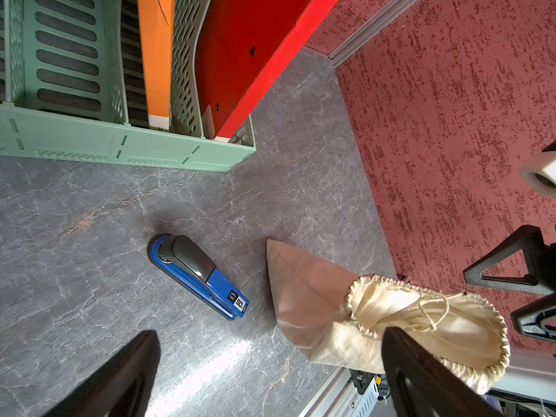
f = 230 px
how far forward along the tool axis is the cream-beige cloth soil bag at (466,327) relative to the finger tips
No need to be exact. -> Approximately 8cm.
So is the cream-beige cloth soil bag at (466,327) left of the fingers, or right of them? -> Right.
